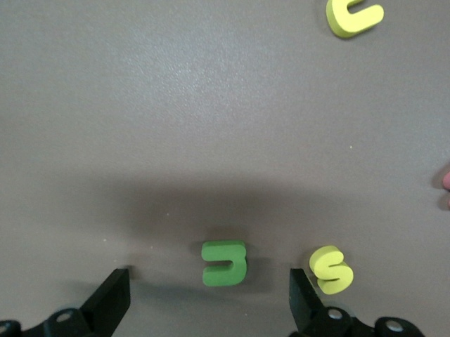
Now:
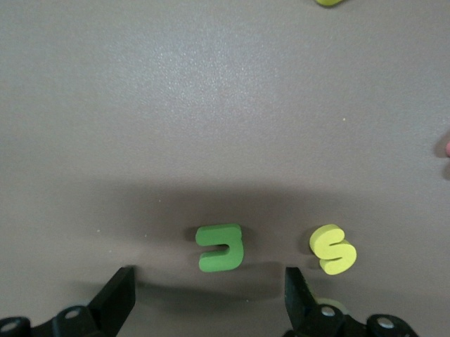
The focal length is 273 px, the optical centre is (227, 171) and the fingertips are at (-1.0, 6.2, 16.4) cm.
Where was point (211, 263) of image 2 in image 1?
[214, 278]
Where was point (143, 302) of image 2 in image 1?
[139, 301]
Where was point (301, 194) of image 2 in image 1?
[303, 204]
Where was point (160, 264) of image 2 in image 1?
[158, 265]
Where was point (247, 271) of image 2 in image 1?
[249, 286]
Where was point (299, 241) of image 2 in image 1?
[299, 259]
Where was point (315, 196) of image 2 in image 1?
[317, 209]
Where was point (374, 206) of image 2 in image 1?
[372, 230]
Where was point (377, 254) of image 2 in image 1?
[372, 276]
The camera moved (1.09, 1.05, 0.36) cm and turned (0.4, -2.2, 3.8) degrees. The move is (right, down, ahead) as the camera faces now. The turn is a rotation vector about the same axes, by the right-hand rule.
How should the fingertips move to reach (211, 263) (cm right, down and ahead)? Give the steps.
Match in image 1: (214, 278)
Lens distortion: small
Without the rotation = (214, 278) rotated by (-0.4, 2.2, -3.8) degrees = (232, 280)
Disparity in x = 232 − 211 = 21 px
Pixels from centre = 232 − 227 = 5 px
Depth = (focal length × move right − pixels from centre × move ahead) / disparity = (273 × 1.09 − 5 × 0.36) / 21 = (297.57 − 1.8) / 21 = 295.77 / 21 = 14.1 cm
Right of the camera = (x − centre x) × depth / focal length = (211 − 227) × 14.1 / 273 = -0.8 cm
Down from the camera = (y − centre y) × depth / focal length = (263 − 171) × 14.1 / 273 = 4.8 cm
Offset = (right, down, depth) − fingertips = (-0.8, 4.8, 14.1) − (-1.0, 6.2, 16.4) = (0.2, -1.4, -2.3) cm
If I closed now, would that point be between the fingertips? maybe
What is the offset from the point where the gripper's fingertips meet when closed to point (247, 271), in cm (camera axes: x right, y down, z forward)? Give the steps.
Match in image 1: (249, 286)
Lens distortion: small
Without the rotation = (249, 286) rotated by (-0.4, 2.2, -3.8) degrees = (267, 287)
Disparity in x = 267 − 247 = 20 px
Pixels from centre = 267 − 227 = 40 px
Depth = (focal length × move right − pixels from centre × move ahead) / disparity = (273 × 1.09 − 40 × 0.36) / 20 = (297.57 − 14.4) / 20 = 283.17 / 20 = 14.2 cm
Right of the camera = (x − centre x) × depth / focal length = (247 − 227) × 14.2 / 273 = 1.0 cm
Down from the camera = (y − centre y) × depth / focal length = (271 − 171) × 14.2 / 273 = 5.2 cm
Offset = (right, down, depth) − fingertips = (1.0, 5.2, 14.2) − (-1.0, 6.2, 16.4) = (2.0, -1.0, -2.2) cm
If I closed now, would that point be between the fingertips? maybe
